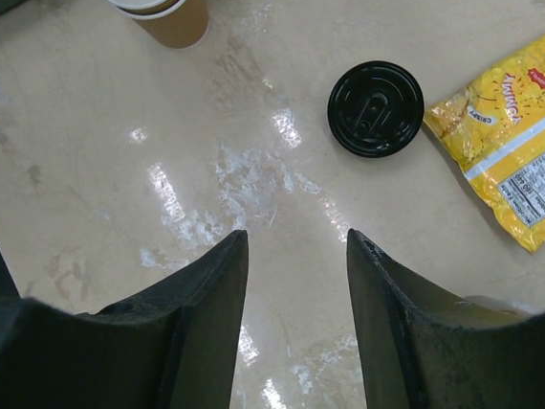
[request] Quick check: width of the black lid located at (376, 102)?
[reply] 8.9 cm
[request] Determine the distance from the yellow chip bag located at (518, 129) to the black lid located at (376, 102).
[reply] 14.3 cm
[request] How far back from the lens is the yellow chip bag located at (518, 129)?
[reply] 36.7 cm
